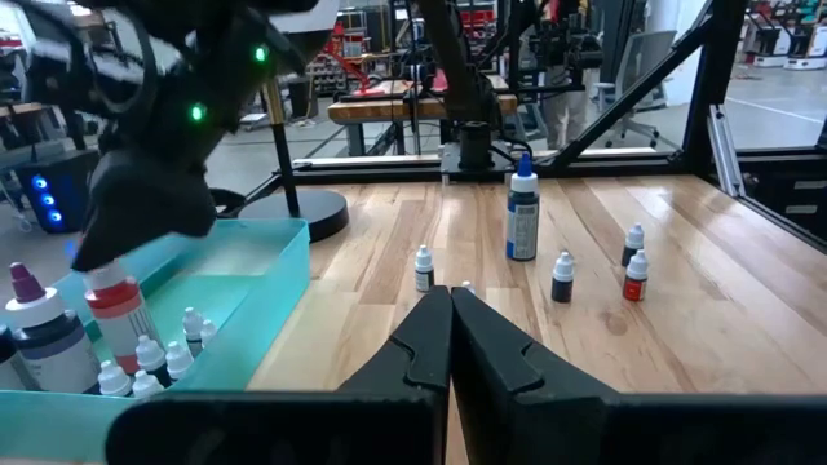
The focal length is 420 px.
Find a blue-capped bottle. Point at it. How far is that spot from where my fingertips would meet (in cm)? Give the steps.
Where the fingertips would meet: pixel (455, 309), depth ≈ 11.0 cm
Blue-capped bottle: pixel (523, 194), depth ≈ 44.1 cm
Ahead = object depth - fingertip depth = 44.1 - 11.0 = 33.1 cm
Right of the fingertips ≈ 10.3 cm
Down from the fingertips ≈ -6.3 cm
Straight-line distance = √(ahead² + right² + down²) = √(33.1² + 10.3² + (-6.3)²) = 35.2 cm
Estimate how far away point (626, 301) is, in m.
0.39
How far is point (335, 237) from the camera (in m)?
0.57
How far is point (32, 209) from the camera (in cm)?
284.1
